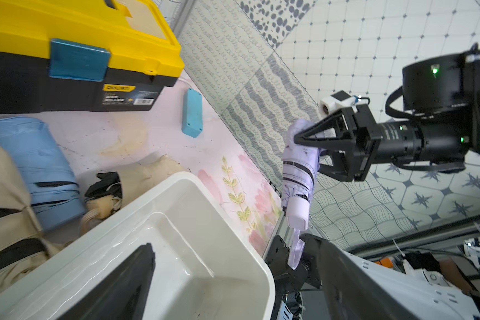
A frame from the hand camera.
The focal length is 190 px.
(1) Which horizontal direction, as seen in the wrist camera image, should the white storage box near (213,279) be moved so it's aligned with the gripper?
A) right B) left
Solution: A) right
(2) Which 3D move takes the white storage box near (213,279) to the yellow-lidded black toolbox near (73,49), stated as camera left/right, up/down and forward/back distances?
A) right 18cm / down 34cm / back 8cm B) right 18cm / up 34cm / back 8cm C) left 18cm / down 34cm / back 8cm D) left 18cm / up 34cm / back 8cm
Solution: D) left 18cm / up 34cm / back 8cm
